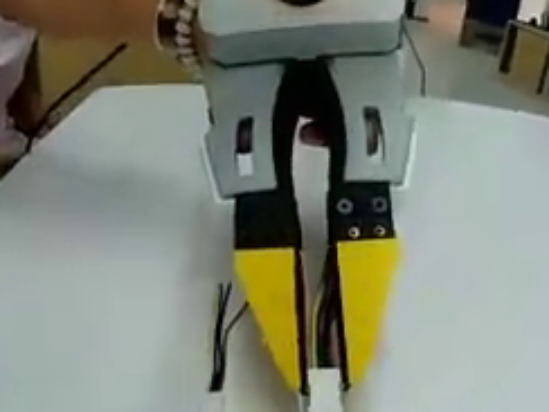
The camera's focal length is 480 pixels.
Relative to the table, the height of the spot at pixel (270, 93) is 10 cm.
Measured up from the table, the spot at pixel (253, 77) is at 11 cm.
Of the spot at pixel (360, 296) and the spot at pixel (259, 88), the spot at pixel (360, 296) is lower.
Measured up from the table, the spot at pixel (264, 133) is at 9 cm.
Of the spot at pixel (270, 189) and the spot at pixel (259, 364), the spot at pixel (259, 364) is lower.
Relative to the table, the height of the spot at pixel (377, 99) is 11 cm.
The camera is 16 cm above the table.
